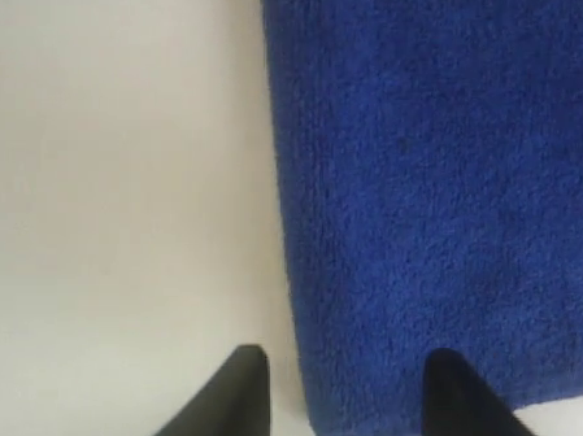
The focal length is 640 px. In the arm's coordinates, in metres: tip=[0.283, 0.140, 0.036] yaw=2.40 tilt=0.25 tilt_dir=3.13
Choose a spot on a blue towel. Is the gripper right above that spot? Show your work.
Blue towel: pixel (520, 125)
Spot straight below the gripper: (319, 340)
Error right in the image: about 0.048 m
Error up in the image: about 0.050 m
Image right, in the arm's axes = (cos(yaw), sin(yaw)) = (cos(2.40), sin(2.40)) = (-0.737, 0.675)
Image up, in the arm's axes = (-sin(yaw), cos(yaw)) = (-0.675, -0.737)
Move = error right * image right + error up * image up = 0.048 * (-0.737, 0.675) + 0.050 * (-0.675, -0.737) = (-0.069, -0.004) m
Target = tip + move = (0.283, 0.140) + (-0.069, -0.004) = (0.214, 0.136) m
Length of the move = sqrt((-0.069)^2 + (-0.004)^2) = 0.069 m
Lined up (within 0.02 m)? 0.069 >= 0.02, so no
